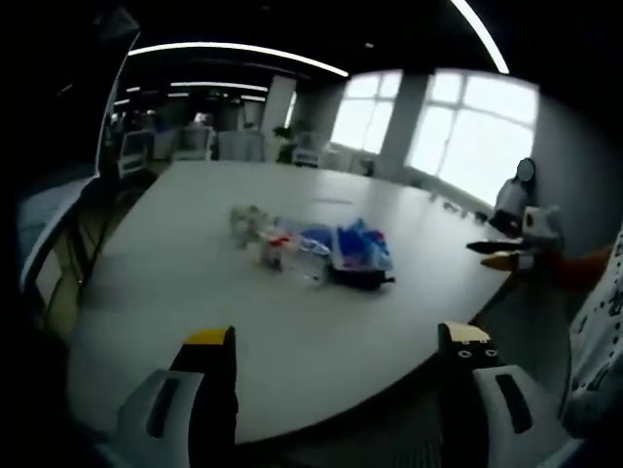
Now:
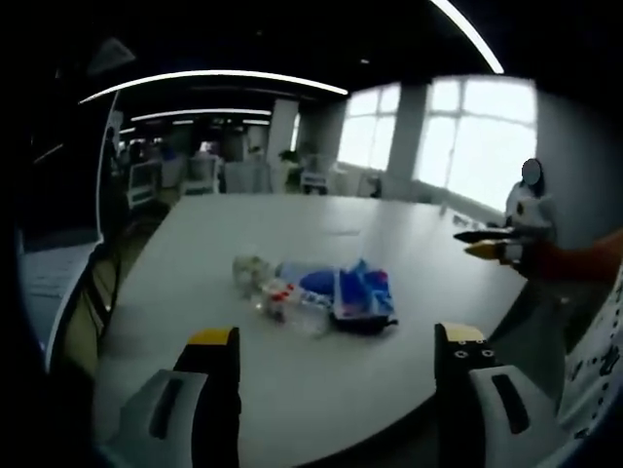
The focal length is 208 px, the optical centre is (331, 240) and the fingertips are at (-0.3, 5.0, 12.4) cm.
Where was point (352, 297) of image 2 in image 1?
[351, 251]
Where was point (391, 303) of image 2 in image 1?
[389, 259]
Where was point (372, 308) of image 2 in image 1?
[372, 260]
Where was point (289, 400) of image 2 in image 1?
[287, 351]
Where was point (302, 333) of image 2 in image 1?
[299, 283]
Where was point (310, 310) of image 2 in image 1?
[308, 259]
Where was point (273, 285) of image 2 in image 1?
[270, 232]
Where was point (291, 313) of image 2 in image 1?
[289, 261]
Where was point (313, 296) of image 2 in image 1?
[313, 244]
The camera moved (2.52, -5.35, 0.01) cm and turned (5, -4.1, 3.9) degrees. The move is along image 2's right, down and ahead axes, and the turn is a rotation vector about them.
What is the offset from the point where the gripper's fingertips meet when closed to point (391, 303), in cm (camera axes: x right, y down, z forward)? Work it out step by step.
Match in image 1: (389, 259)
Lens distortion: too large to triangulate
Depth by eye ≈ 34.4 cm
Right of the camera ≈ 10.7 cm
Down from the camera ≈ 11.2 cm
Offset = (right, down, depth) - fingertips = (10.7, 11.2, 34.4) - (-0.3, 5.0, 12.4) = (11.0, 6.2, 22.0) cm
Would the fingertips close on that exact spot? no
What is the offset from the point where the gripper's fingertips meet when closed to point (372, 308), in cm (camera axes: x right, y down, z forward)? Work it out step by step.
Match in image 1: (372, 260)
Lens distortion: too large to triangulate
Depth by eye ≈ 31.5 cm
Right of the camera ≈ 6.6 cm
Down from the camera ≈ 10.9 cm
Offset = (right, down, depth) - fingertips = (6.6, 10.9, 31.5) - (-0.3, 5.0, 12.4) = (6.9, 5.9, 19.1) cm
Would the fingertips close on that exact spot? no
